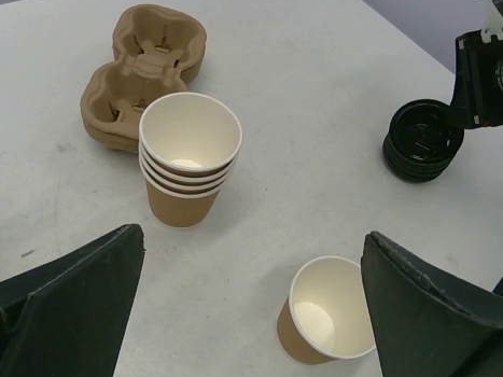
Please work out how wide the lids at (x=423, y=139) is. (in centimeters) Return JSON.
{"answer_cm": 8.9}

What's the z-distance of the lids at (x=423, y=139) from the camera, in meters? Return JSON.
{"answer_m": 0.556}

